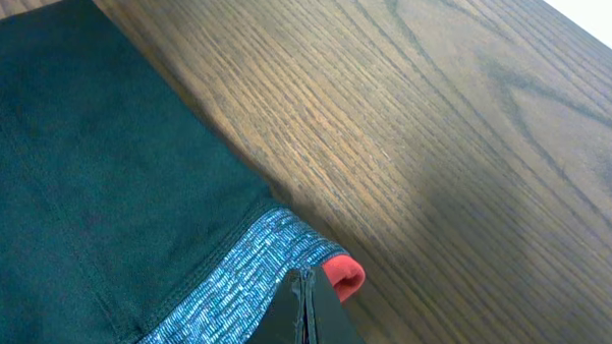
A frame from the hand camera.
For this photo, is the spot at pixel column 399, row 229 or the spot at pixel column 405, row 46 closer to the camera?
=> Looks like the spot at pixel column 399, row 229.
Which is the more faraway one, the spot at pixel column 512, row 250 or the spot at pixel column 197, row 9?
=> The farther one is the spot at pixel column 197, row 9.
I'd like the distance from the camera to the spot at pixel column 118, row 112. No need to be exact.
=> Estimated at 0.18 meters.
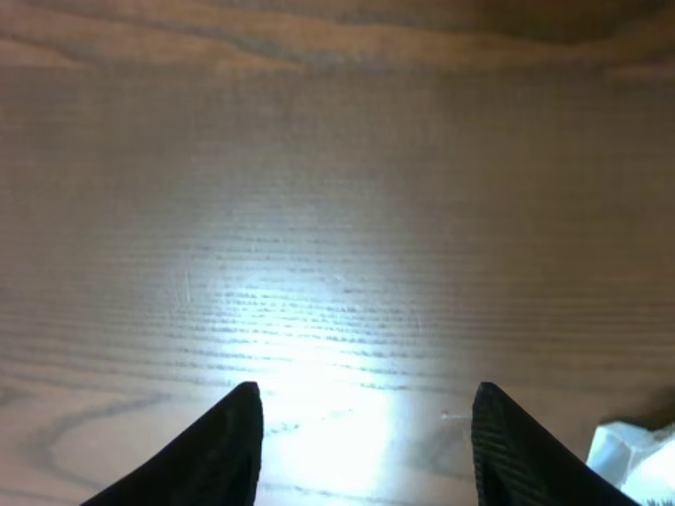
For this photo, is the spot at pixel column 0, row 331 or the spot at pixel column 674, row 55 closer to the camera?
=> Looks like the spot at pixel column 674, row 55.
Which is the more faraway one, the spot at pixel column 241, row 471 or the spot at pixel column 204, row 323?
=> The farther one is the spot at pixel column 204, row 323.
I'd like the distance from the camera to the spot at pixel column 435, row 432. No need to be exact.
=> Estimated at 0.26 meters.
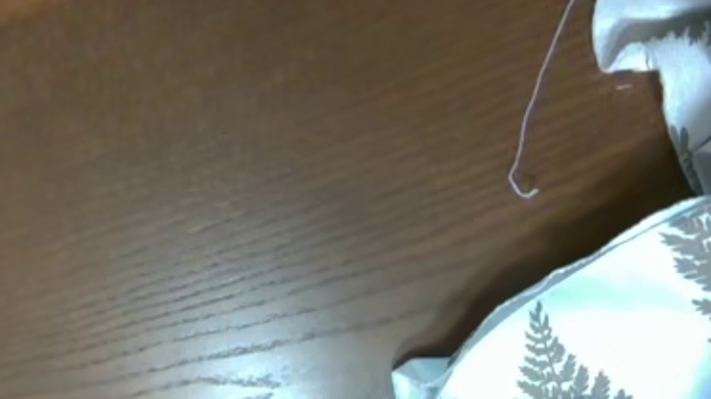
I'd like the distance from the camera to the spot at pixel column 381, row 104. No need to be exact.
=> Estimated at 0.24 meters.
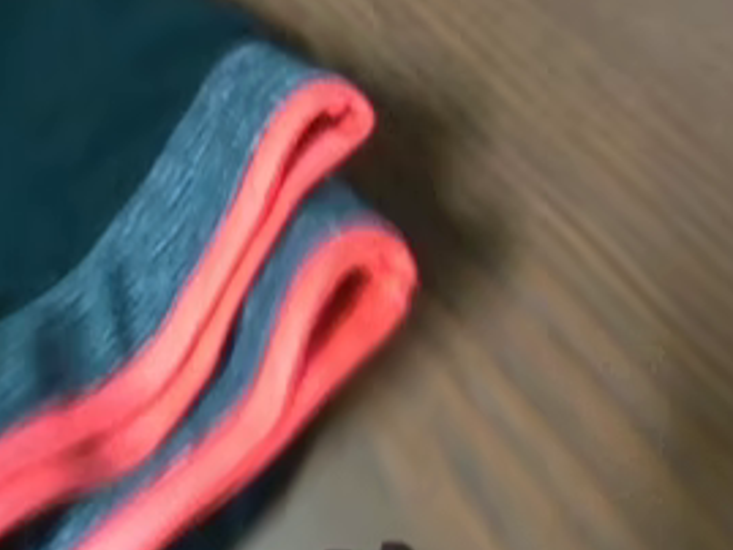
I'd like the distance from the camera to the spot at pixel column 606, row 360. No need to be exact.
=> Estimated at 0.24 meters.
